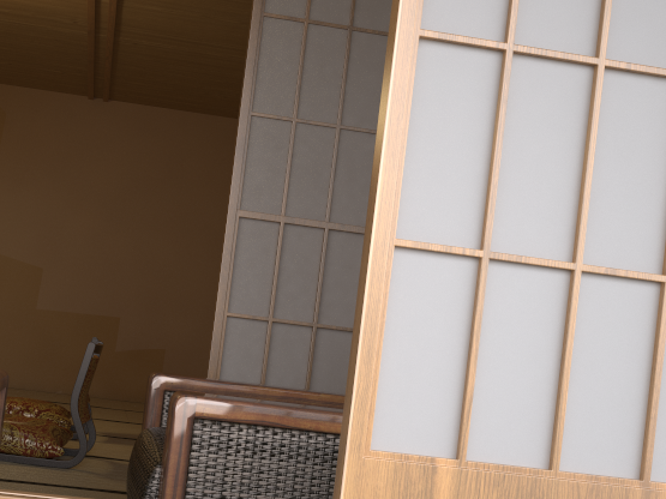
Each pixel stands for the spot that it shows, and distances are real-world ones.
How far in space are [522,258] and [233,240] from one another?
1.68 m

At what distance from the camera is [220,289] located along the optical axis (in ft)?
10.0

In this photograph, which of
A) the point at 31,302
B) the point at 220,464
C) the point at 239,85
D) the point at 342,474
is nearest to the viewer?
the point at 342,474

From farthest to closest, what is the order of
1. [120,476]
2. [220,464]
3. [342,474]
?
[120,476], [220,464], [342,474]

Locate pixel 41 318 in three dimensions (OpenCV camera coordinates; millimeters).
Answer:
(-2420, 570, 8642)

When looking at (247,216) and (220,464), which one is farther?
(247,216)

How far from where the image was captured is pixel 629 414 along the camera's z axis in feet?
11.1

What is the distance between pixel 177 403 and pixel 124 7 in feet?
15.9

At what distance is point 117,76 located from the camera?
802 centimetres

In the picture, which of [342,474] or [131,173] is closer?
[342,474]

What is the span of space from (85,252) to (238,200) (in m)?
5.95

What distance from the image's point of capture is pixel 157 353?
8844mm

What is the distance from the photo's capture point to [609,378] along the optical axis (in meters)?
3.35

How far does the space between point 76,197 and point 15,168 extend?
1.83 feet

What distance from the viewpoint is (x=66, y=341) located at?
8.67m

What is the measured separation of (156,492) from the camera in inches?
76.9

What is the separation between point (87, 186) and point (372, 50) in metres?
5.48

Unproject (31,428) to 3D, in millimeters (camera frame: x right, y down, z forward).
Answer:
(-1284, 765, 4414)

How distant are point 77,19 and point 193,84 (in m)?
1.53

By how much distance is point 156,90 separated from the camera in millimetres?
8363

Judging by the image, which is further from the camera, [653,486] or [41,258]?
[41,258]

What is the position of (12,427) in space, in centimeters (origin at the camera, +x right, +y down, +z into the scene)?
(-135, 75, 437)

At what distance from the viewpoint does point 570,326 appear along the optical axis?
1497 mm
